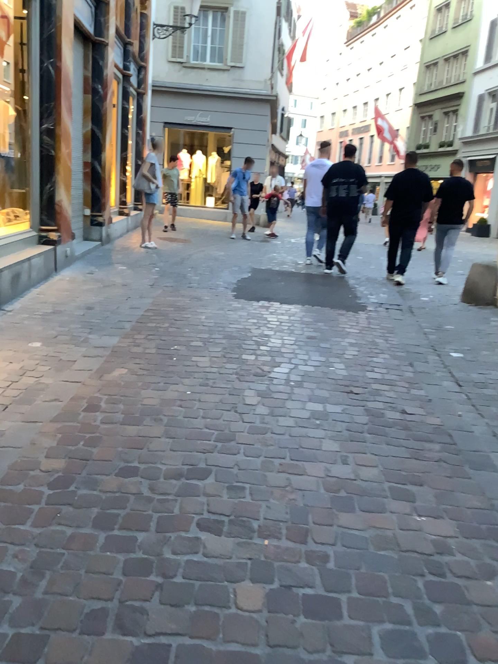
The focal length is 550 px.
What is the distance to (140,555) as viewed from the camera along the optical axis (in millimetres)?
1788

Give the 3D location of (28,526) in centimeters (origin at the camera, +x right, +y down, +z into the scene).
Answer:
(-75, 69, 191)

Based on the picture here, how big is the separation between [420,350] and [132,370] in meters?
2.27

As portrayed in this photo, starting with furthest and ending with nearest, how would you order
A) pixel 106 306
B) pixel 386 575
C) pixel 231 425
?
1. pixel 106 306
2. pixel 231 425
3. pixel 386 575

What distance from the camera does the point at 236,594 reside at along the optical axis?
1.64 meters

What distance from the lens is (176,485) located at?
220 centimetres

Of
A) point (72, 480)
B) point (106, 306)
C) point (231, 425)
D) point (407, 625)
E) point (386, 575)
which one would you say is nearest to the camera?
point (407, 625)

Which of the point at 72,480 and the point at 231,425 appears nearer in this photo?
the point at 72,480

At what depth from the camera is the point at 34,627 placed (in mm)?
1482

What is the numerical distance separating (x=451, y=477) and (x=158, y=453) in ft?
4.24

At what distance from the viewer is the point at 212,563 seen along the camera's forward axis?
177 cm

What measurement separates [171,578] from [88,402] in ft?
4.74

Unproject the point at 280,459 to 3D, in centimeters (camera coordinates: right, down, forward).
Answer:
(14, 60, 246)

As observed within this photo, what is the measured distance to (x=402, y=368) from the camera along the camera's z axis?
12.7ft

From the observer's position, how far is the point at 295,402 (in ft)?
10.2

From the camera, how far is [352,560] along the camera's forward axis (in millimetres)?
1828

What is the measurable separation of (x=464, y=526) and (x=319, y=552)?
614mm

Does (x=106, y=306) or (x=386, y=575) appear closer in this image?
(x=386, y=575)

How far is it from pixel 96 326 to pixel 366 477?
2651mm

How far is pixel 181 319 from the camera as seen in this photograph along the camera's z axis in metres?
4.66

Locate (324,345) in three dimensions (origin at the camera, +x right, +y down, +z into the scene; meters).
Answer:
(0.58, 0.15, 4.21)

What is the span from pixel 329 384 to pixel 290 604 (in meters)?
1.89

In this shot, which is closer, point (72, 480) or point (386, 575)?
point (386, 575)
